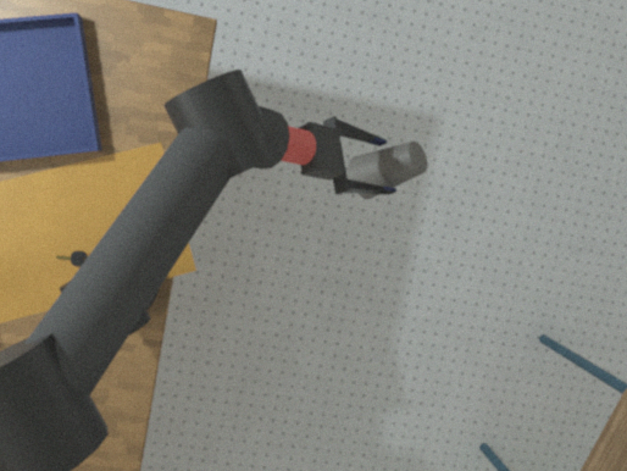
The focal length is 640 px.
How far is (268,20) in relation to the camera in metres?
1.723

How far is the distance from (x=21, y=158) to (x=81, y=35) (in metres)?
0.212

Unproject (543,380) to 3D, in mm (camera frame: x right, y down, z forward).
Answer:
(709, 445, 1975)

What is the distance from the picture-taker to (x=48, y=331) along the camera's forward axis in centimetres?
53.9

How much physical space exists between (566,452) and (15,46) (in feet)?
6.221

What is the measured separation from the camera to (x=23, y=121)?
1019mm

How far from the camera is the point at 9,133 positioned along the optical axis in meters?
1.018

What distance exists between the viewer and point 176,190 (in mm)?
614

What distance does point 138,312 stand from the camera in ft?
1.912

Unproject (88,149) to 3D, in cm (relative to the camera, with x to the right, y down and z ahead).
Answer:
(-35.7, -13.6, 100.8)

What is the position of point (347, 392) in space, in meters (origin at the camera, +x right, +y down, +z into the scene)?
(0.099, 0.462, 1.897)

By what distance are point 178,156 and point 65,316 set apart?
0.188 metres

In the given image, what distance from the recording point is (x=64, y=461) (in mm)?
509

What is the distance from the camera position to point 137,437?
1116mm

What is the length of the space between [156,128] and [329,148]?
1.212 ft

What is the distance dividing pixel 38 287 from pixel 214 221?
2.462ft

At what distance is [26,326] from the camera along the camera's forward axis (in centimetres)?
106.6
